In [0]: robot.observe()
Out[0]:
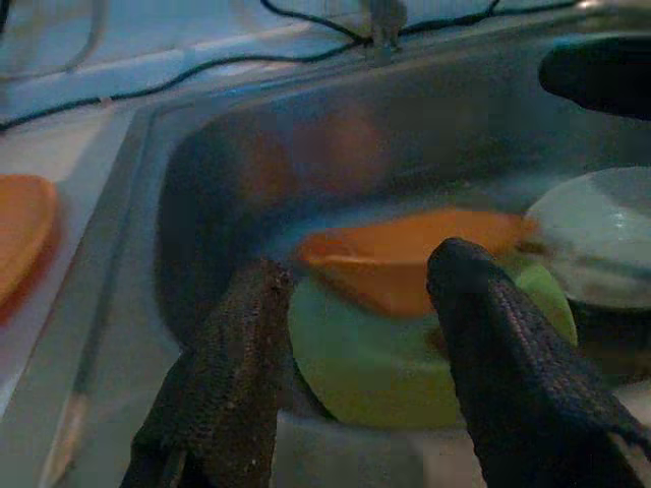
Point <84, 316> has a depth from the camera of 6.3 inches.
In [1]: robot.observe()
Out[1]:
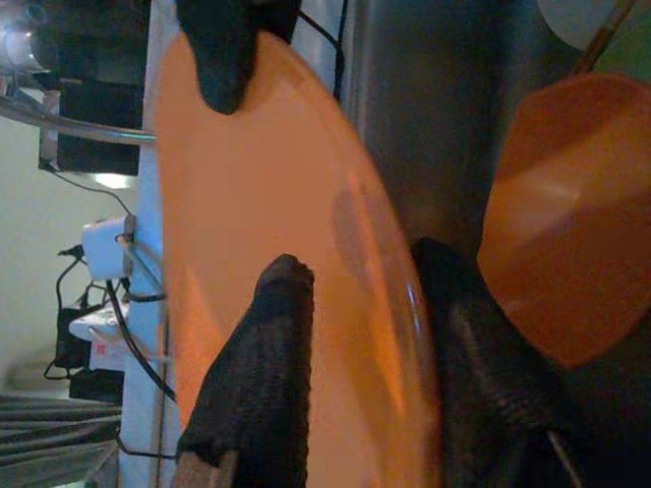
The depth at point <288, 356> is 2.7 inches.
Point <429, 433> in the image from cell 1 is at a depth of 2.7 inches.
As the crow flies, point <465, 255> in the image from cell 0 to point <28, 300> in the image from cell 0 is 7.2 inches.
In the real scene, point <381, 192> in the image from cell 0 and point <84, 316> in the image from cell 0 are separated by 13.7 inches, point to point.
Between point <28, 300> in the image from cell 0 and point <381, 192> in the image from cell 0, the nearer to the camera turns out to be point <28, 300> in the image from cell 0.
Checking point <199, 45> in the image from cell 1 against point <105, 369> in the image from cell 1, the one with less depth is point <199, 45> in the image from cell 1.
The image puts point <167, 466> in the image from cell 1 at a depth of 18.2 inches.
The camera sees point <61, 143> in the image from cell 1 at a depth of 20.8 inches.
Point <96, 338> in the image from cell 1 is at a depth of 18.4 inches.
